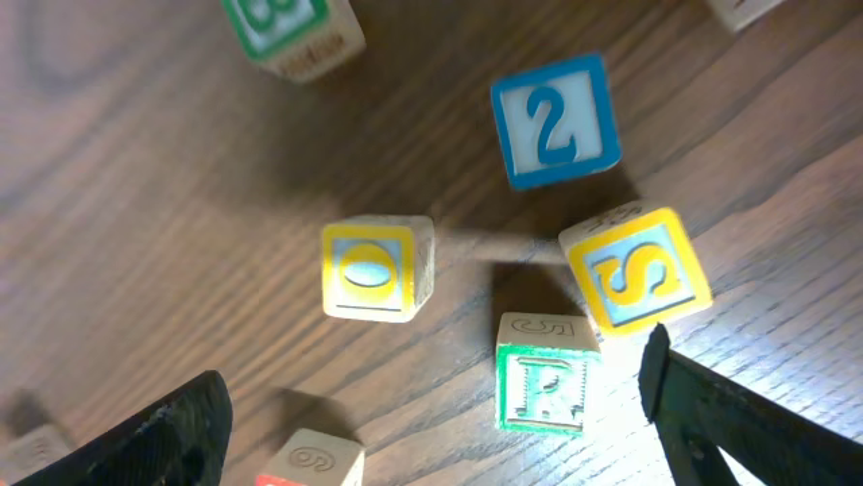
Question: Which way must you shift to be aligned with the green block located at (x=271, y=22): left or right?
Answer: Left, as far as I can tell.

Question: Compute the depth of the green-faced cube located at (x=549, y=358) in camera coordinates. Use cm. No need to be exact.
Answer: It's 13 centimeters away.

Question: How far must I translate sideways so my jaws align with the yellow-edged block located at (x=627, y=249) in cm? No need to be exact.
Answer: Looks like 5 centimeters to the right.

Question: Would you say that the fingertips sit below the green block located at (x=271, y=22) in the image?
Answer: Yes.

